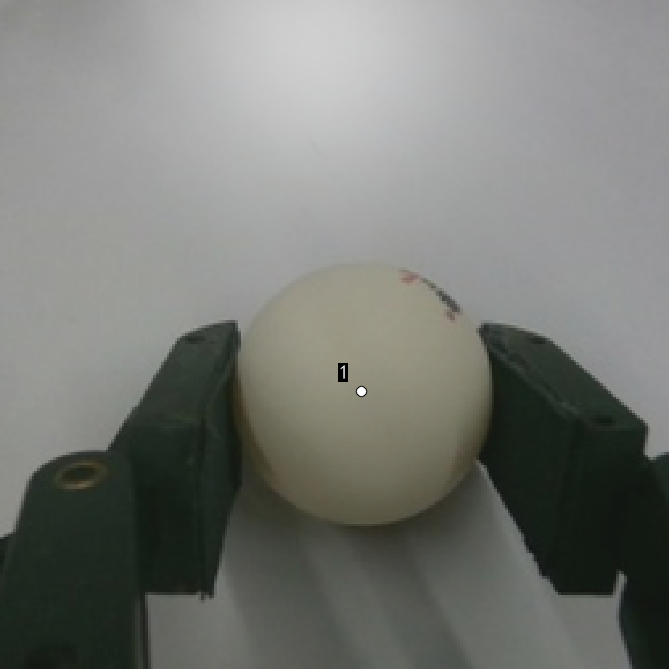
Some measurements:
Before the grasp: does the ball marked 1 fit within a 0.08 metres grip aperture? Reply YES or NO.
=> YES
